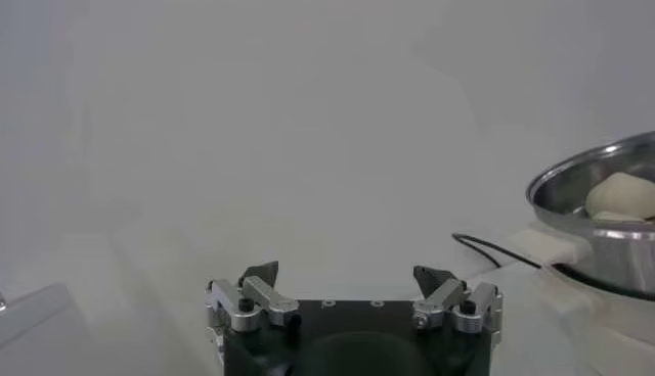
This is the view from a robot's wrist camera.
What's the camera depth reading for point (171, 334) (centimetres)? It's 73.8cm away.
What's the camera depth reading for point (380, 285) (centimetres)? It's 70.3cm away.
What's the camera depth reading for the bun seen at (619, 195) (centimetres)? It's 40.3cm away.
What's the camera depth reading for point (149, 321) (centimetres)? It's 73.4cm away.
